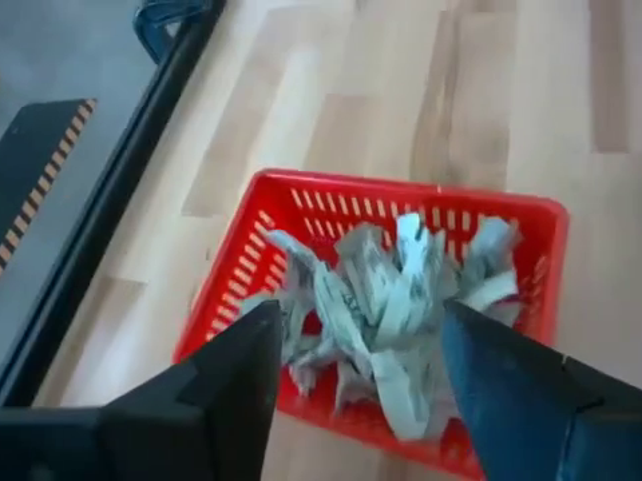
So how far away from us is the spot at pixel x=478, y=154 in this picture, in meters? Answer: 0.265 m
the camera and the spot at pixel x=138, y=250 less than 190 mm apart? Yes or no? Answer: no
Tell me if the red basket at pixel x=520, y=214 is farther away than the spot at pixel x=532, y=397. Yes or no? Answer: yes
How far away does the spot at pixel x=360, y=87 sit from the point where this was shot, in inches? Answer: 12.7 in
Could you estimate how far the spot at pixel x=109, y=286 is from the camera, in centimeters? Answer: 30.5 cm
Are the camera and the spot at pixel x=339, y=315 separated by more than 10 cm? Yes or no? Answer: yes
